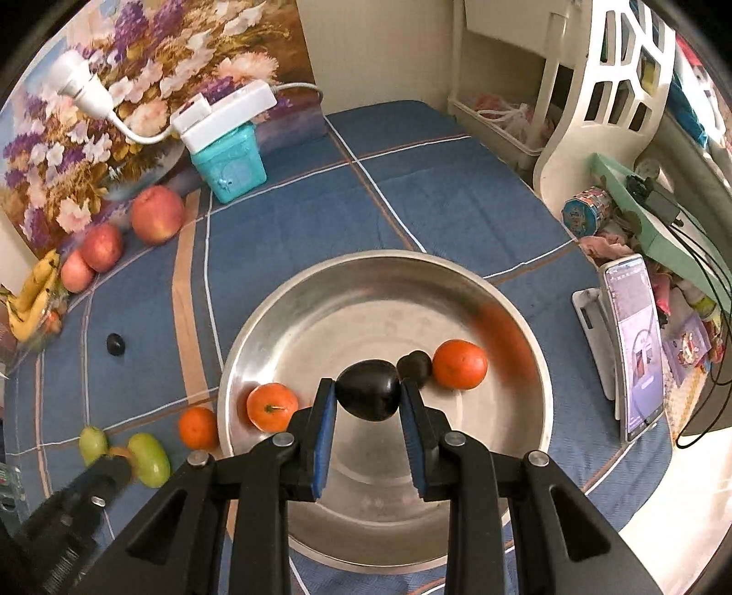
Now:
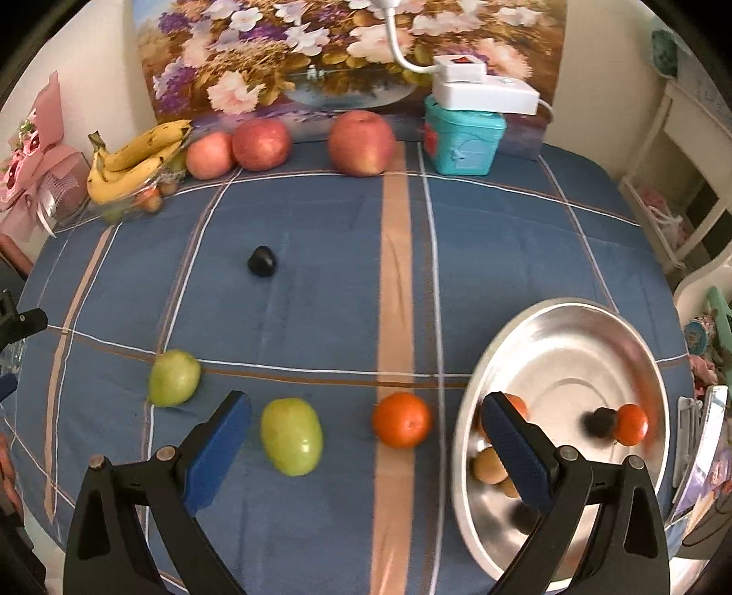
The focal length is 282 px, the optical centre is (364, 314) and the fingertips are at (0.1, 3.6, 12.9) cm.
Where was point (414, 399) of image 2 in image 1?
[197, 411]
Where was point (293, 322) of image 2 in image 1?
[139, 381]
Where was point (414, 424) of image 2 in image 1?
[196, 430]
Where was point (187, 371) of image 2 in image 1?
[96, 439]
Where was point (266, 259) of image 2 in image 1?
[115, 343]
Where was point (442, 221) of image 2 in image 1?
[215, 252]
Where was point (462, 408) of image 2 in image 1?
[218, 409]
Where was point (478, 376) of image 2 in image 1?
[226, 378]
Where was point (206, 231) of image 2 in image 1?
[87, 335]
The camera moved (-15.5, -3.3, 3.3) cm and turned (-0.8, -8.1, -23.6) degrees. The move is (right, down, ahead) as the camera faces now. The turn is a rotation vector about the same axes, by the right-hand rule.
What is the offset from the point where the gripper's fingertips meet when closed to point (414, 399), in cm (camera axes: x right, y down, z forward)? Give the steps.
Match in image 1: (197, 411)
Lens distortion: too large to triangulate
Estimated depth: about 16.6 cm
Right of the camera: about 3.0 cm
Down from the camera: about 5.3 cm
From the fingertips = (right, down, depth) - fingertips = (3.0, 5.3, 16.6) - (0.1, 3.6, 12.9) = (2.9, 1.7, 3.7) cm
Between the fingers? no
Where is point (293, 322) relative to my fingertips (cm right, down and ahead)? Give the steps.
Match in image 1: (139, 381)
Lens distortion: too large to triangulate
Estimated depth: about 21.6 cm
Right of the camera: about -5.6 cm
Down from the camera: about 0.7 cm
From the fingertips = (right, down, depth) - fingertips = (-5.6, 0.7, 21.6) - (0.1, 3.6, 12.9) = (-5.7, -2.9, 8.7) cm
Between the fingers? no
